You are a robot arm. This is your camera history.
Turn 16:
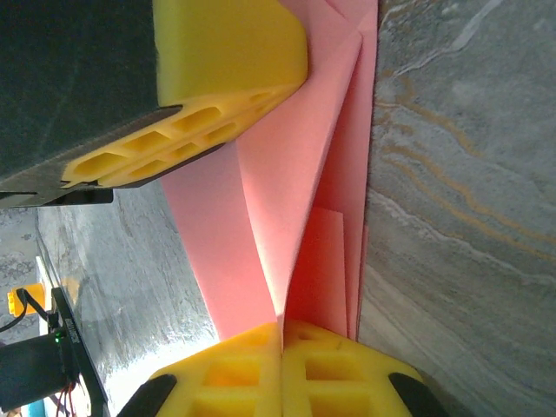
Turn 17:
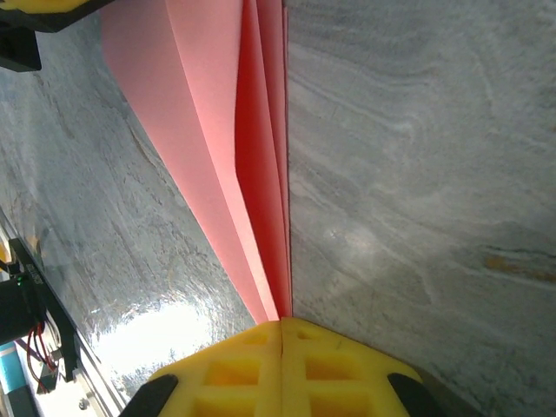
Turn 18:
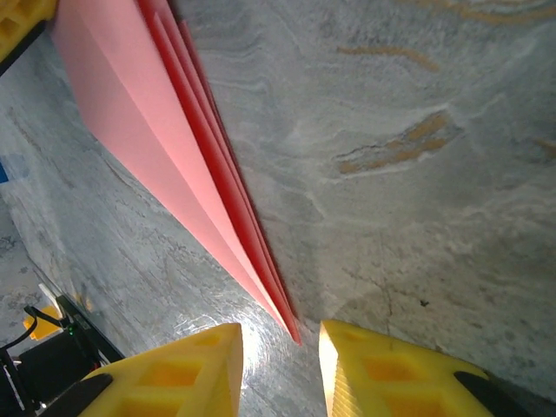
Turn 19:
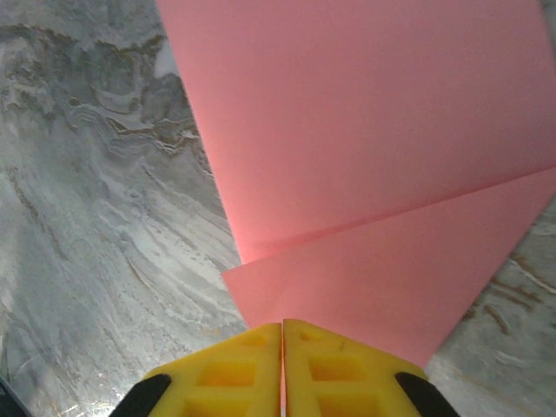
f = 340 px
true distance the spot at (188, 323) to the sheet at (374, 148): 122 millimetres
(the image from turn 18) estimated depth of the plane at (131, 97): 120 millimetres
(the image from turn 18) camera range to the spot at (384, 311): 76 millimetres
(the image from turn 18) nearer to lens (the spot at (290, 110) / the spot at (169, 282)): the spot at (290, 110)
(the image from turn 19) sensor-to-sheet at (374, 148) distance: 105 millimetres
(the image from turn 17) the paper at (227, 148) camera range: 98 millimetres
